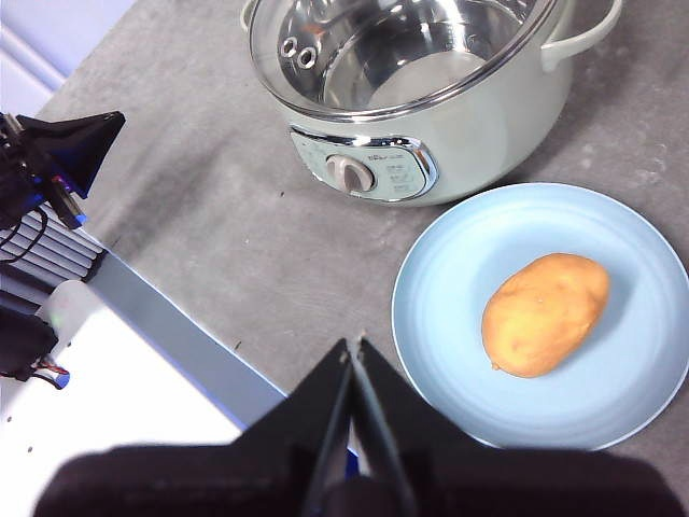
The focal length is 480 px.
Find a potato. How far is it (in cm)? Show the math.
Pixel: (546, 312)
Opposite edges: (492, 363), (595, 261)
Size in pixels = √((595 − 492)² + (363 − 261)²) = 145 px
True size ≈ 9.4 cm
Distance from the camera = focal length × true size / size in pixels = 480 × 9.4 / 145 = 31.1 cm
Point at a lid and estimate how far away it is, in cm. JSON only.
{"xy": [324, 49], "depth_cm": 45.2}
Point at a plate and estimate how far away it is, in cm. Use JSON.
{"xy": [452, 280], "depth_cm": 39.2}
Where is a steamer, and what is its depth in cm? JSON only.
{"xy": [506, 129], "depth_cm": 34.7}
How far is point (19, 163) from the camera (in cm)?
38.4
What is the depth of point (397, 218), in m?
0.439
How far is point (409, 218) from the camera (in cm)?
43.5
